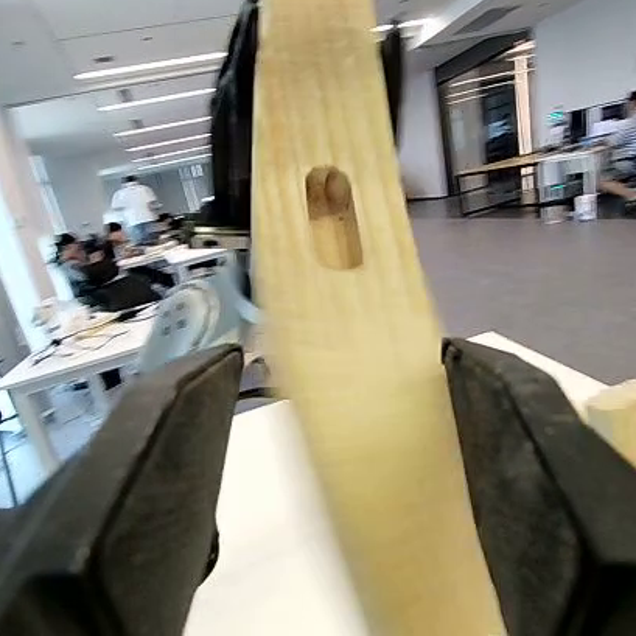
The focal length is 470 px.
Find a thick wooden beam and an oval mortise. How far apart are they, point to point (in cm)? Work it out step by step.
Thick wooden beam: at (352, 336), depth ≈ 10.5 cm
Oval mortise: at (327, 185), depth ≈ 12.4 cm
Offset across the image ≈ 3.9 cm
Depth offset = 12.4 − 10.5 = 1.9 cm
Straight-line distance = √(offset across the image² + depth offset²) = √(3.9² + 1.9²) = 4.3 cm
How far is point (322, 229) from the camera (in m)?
0.12
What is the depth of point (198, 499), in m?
0.07
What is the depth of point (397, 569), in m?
0.09
